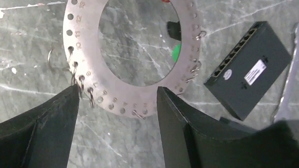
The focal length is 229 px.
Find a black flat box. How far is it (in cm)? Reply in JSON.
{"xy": [248, 70], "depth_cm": 40.4}
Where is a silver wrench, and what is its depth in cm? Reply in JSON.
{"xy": [290, 70], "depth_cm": 46.0}
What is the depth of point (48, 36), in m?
0.324
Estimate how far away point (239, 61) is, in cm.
39.6
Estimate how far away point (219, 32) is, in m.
0.406
